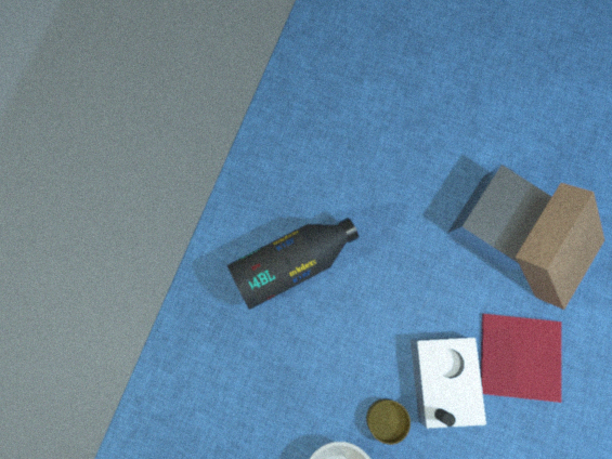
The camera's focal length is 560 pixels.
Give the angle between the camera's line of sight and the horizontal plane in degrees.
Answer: 81°
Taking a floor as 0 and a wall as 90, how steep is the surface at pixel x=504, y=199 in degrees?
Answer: 0°
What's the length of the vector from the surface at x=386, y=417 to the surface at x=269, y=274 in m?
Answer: 0.230 m
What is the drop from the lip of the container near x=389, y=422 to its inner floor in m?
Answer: 0.016 m
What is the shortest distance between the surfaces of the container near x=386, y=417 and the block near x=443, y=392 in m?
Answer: 0.015 m
